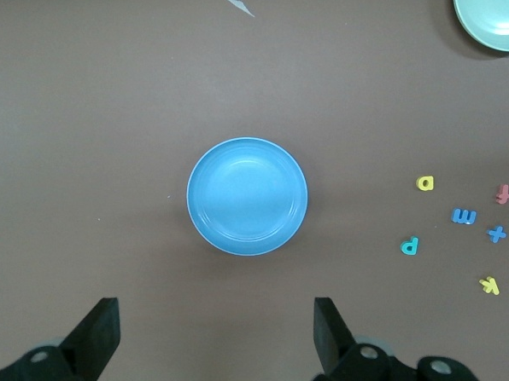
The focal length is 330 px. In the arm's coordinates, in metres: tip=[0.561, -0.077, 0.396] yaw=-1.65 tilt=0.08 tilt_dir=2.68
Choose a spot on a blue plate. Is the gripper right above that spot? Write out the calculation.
Blue plate: pixel (248, 191)
Going straight down, the gripper lands at: (239, 179)
Offset right in the picture ≈ 0.015 m
Offset up in the picture ≈ -0.021 m
Picture right, in the arm's axes = (cos(yaw), sin(yaw)) = (cos(-1.65), sin(-1.65)) = (-0.079, -0.997)
Picture up, in the arm's axes = (-sin(yaw), cos(yaw)) = (0.997, -0.079)
Move = offset right * picture right + offset up * picture up = 0.015 * (-0.079, -0.997) + (-0.021) * (0.997, -0.079) = (-0.022, -0.013) m
Target = tip + move = (0.561, -0.077) + (-0.022, -0.013) = (0.539, -0.090) m
Length of the move = sqrt((-0.022)^2 + (-0.013)^2) = 0.026 m
Lined up (within 0.02 m)? 0.026 >= 0.02, so no
